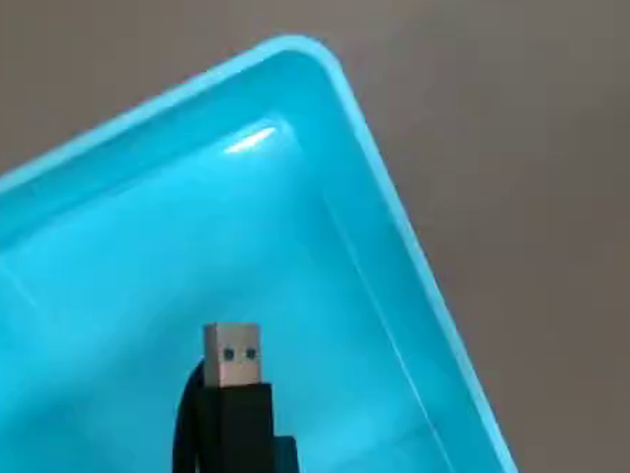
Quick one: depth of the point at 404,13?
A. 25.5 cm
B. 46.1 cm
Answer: A.
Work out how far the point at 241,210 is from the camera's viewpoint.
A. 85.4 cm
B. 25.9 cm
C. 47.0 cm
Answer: B.
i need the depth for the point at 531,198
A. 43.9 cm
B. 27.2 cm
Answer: B.
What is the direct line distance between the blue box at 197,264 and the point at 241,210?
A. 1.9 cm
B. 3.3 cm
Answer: B.
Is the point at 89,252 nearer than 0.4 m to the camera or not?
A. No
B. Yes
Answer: B.
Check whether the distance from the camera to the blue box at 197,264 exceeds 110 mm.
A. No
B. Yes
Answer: B.
